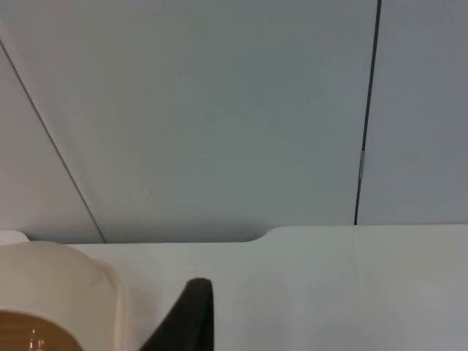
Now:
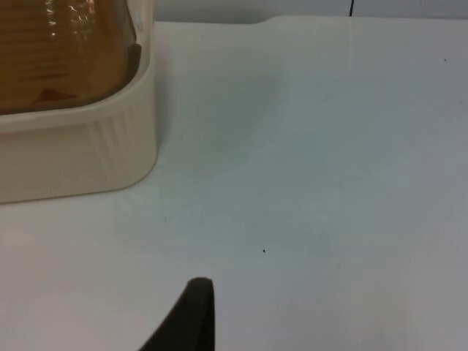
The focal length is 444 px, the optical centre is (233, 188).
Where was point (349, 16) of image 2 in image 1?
[355, 225]
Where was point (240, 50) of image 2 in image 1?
[238, 284]
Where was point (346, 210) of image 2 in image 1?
out of view
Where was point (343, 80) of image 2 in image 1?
[356, 332]
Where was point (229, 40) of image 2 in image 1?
[226, 269]
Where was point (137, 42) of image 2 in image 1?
out of view
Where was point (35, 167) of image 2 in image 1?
out of view
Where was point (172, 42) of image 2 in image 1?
[164, 277]
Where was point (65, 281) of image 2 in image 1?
out of view
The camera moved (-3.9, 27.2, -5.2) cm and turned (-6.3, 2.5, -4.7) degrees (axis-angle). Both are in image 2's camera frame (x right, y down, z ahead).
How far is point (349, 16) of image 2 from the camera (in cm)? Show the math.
In image 1: (355, 225)
Lens distortion: small
With the camera's turn undone = (355, 225) rotated by (6.3, -2.5, 4.7) degrees = (333, 185)
Disparity in y = 185 − 16 = 169 px
Pixels from centre = 185 − 188 = -3 px
Depth = (focal length × move down − pixels from centre × move ahead) ÷ disparity = (444 × 27.2 − (-3) × (-5.2)) ÷ 169 = (12076.8 − 15.6) ÷ 169 = 12061.2 ÷ 169 = 71.4 cm
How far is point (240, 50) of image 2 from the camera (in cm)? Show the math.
In image 1: (238, 284)
Lens distortion: small
With the camera's turn undone = (238, 284) rotated by (6.3, -2.5, 4.7) degrees = (213, 233)
Disparity in y = 233 − 50 = 183 px
Pixels from centre = 233 − 188 = 45 px
Depth = (focal length × move down − pixels from centre × move ahead) ÷ disparity = (444 × 27.2 − 45 × (-5.2)) ÷ 183 = (12076.8 − (-234)) ÷ 183 = 12310.8 ÷ 183 = 67.3 cm
